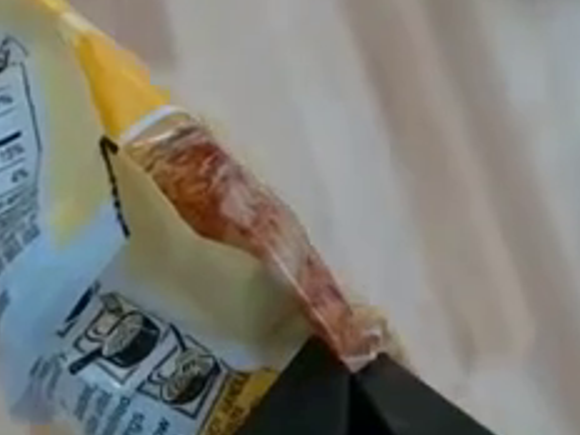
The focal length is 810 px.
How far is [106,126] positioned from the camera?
0.379ft

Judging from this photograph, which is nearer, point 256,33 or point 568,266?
point 256,33

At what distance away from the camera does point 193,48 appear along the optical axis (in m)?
0.33

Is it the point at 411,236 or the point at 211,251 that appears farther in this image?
the point at 411,236

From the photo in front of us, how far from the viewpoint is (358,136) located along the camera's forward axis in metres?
0.35

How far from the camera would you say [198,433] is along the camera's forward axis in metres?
0.11

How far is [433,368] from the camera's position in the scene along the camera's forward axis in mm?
334

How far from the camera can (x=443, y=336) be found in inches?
13.45

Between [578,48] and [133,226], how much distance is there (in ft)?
1.27

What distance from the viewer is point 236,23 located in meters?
0.34

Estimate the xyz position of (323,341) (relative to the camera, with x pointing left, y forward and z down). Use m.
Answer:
(-0.004, 0.102, 0.016)

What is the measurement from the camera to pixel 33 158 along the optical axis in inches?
4.67

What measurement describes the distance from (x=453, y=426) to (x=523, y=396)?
29.3 centimetres

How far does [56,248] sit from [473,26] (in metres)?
0.33

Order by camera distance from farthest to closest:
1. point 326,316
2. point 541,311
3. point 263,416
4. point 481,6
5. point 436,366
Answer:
point 481,6, point 541,311, point 436,366, point 326,316, point 263,416

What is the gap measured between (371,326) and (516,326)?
0.903 feet

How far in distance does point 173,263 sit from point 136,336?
0.039 ft

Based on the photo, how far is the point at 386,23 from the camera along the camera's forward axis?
381 millimetres

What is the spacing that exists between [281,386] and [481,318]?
280mm

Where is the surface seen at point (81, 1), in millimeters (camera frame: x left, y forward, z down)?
(80, 309, -82)

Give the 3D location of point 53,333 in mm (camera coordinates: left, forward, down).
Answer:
(35, 117, 17)

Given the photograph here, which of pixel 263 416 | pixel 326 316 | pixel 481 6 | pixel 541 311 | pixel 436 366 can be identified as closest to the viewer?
pixel 263 416
